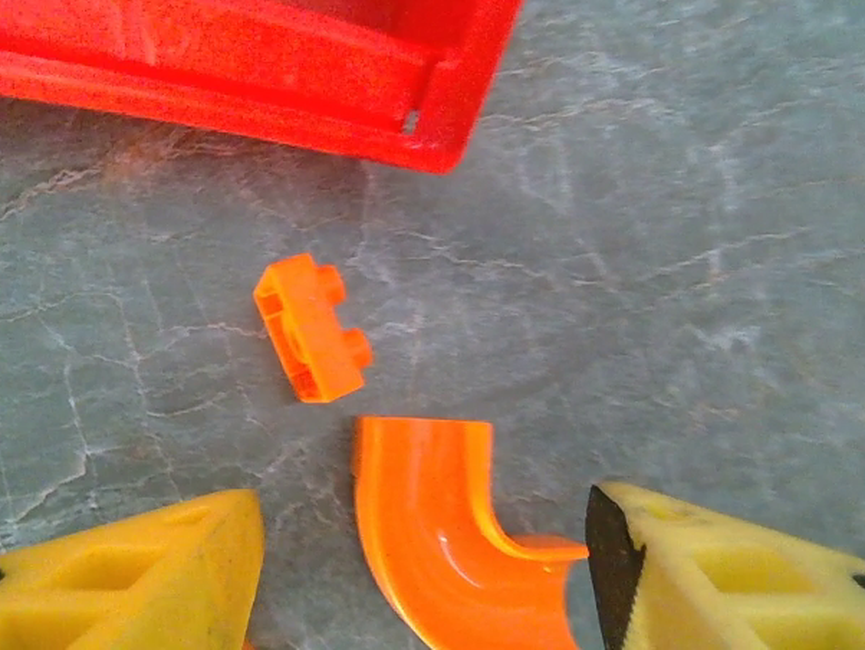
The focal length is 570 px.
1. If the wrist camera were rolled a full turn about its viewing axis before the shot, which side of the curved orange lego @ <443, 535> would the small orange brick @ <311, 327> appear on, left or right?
left
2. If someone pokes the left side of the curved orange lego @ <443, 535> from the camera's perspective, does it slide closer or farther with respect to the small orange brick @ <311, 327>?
farther
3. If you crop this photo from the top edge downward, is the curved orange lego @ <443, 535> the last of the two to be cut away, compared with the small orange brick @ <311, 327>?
yes
